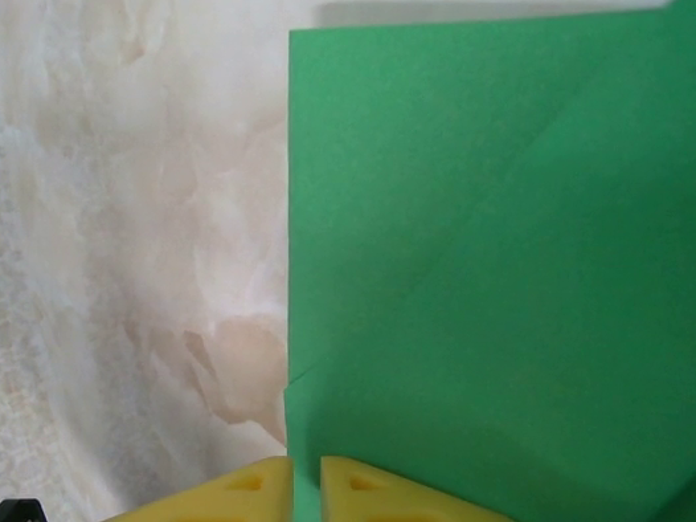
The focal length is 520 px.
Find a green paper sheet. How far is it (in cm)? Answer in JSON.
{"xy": [510, 338], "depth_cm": 6.6}
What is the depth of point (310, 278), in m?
0.089
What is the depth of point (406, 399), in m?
0.078
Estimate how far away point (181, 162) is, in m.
0.114
